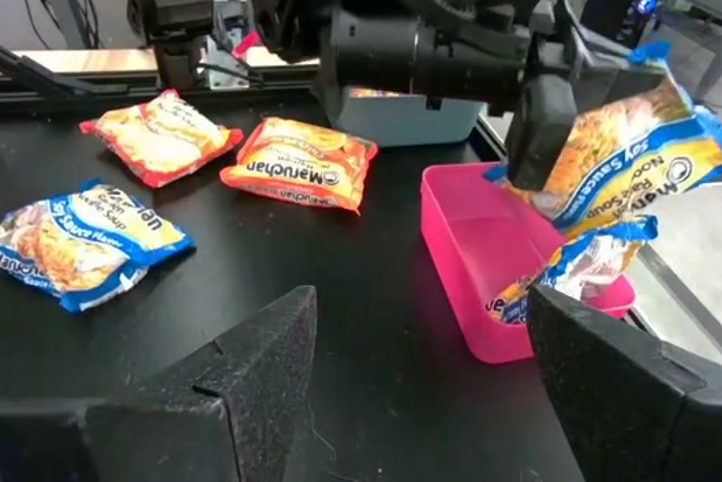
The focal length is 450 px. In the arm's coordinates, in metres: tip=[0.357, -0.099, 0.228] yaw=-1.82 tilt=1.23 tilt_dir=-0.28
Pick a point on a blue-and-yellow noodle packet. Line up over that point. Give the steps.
Blue-and-yellow noodle packet: at (633, 120)
Where the gripper would land: below the image
Offset right in the image ~ 0.140 m
Offset up in the image ~ 0.180 m
Image right, in the arm's axes = (cos(yaw), sin(yaw)) = (cos(-1.82), sin(-1.82)) = (-0.247, -0.969)
Image up, in the arm's axes = (-sin(yaw), cos(yaw)) = (0.969, -0.247)
Move = offset right * image right + offset up * image up = 0.140 * (-0.247, -0.969) + 0.180 * (0.969, -0.247) = (0.140, -0.180) m
Target = tip + move = (0.357, -0.099) + (0.140, -0.180) = (0.497, -0.279) m
Distance to move = sqrt(0.140**2 + (-0.180)**2) = 0.228 m
Lined up before the move (within 0.02 m)? 0.228 >= 0.02, so no
